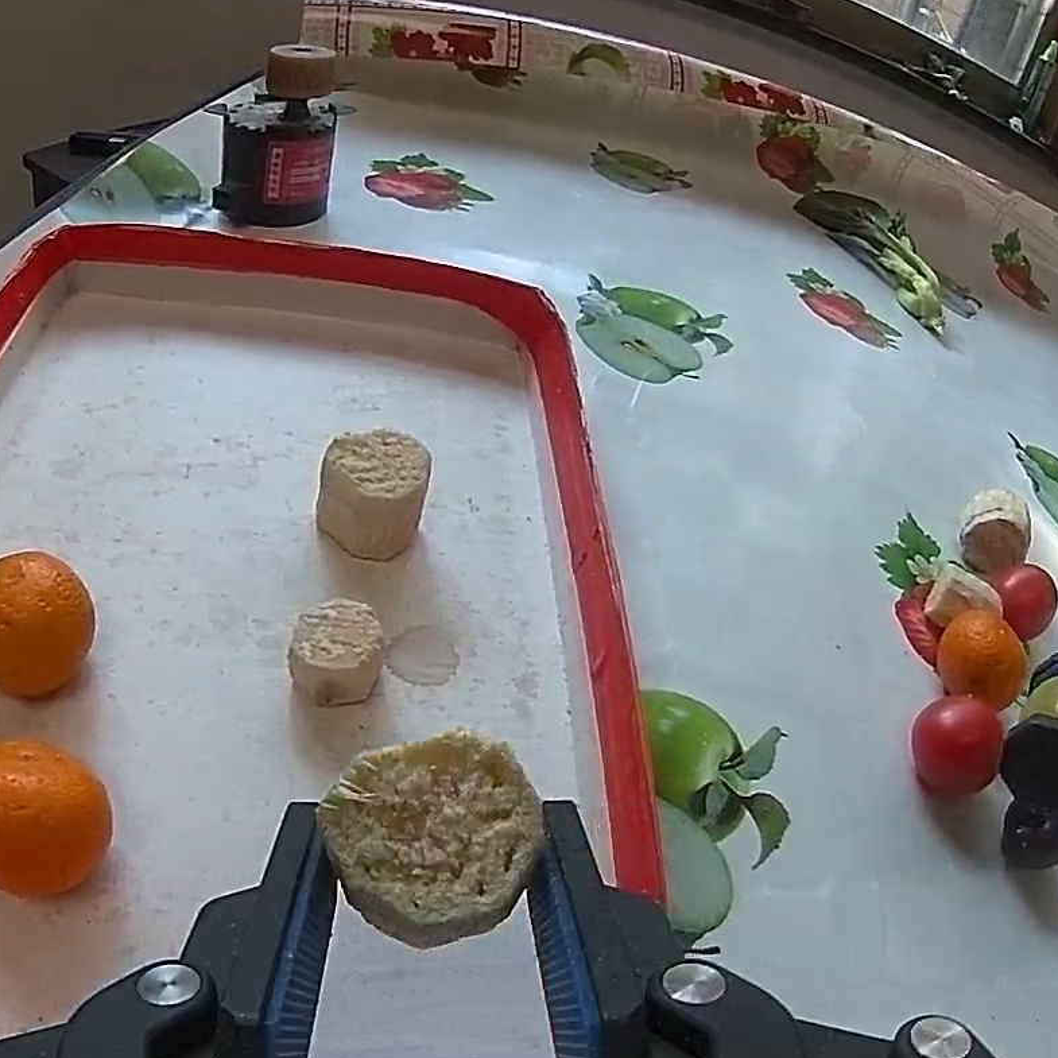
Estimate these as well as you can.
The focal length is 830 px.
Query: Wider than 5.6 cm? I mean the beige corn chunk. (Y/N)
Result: N
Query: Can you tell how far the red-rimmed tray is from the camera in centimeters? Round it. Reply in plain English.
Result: It's 23 cm away.
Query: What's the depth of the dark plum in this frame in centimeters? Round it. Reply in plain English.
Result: Maybe 20 cm.
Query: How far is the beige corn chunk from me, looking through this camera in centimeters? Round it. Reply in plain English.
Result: I'd estimate 10 cm.
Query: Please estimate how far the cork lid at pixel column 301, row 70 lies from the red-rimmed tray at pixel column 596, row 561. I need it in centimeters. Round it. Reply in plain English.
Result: They're about 28 cm apart.
